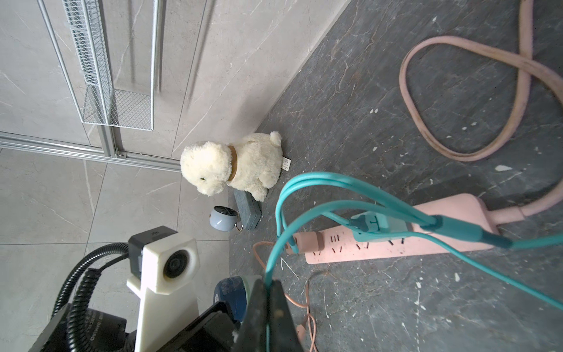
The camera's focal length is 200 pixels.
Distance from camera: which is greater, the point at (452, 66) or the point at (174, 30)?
Probably the point at (174, 30).
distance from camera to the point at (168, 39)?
Somewhere near 16.3 in.
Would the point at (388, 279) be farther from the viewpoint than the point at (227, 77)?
Nope.
